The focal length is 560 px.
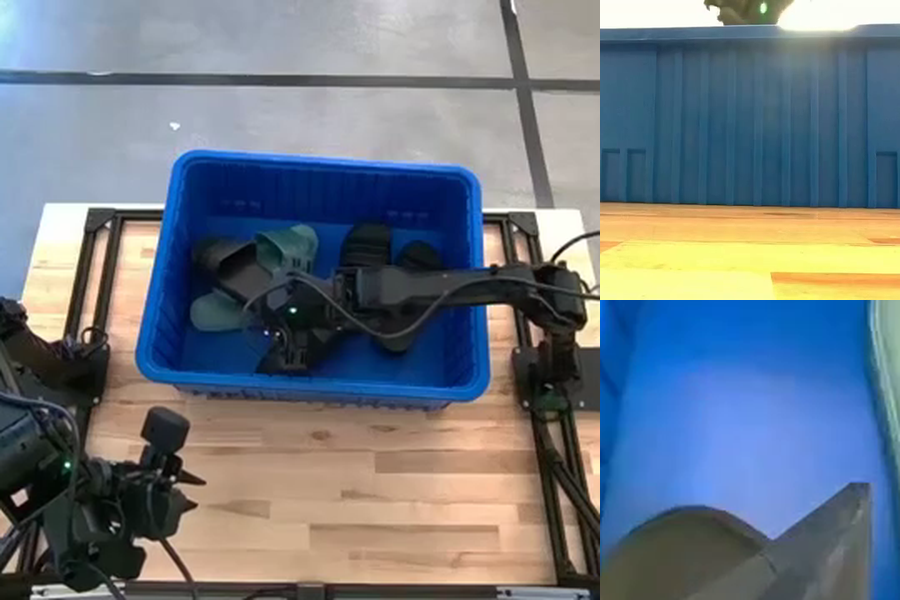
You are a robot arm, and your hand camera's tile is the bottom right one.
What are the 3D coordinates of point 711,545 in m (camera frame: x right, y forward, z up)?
(-0.016, 0.282, -0.045)

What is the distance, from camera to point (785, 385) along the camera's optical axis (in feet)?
1.030

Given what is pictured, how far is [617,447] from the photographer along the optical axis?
30.1cm

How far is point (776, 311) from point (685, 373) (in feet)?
0.207

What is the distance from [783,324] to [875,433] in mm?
82

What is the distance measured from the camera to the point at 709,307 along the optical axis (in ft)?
1.066

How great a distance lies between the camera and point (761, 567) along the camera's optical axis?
7.4 centimetres

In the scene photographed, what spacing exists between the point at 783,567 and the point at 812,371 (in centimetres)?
25.2

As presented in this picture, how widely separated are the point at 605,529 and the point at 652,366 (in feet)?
0.279

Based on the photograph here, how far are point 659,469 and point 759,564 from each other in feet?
0.743

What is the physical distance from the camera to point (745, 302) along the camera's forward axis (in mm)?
327

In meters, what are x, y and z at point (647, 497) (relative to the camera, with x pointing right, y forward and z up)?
(-0.046, 0.293, -0.022)

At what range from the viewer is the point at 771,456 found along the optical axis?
30.3 cm

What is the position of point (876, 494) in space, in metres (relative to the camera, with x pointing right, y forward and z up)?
(0.068, 0.298, -0.024)

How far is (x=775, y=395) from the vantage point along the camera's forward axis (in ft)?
1.023

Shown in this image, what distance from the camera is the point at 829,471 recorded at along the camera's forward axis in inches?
11.88

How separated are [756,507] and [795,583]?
0.225 metres

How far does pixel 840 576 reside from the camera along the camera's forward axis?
0.255ft
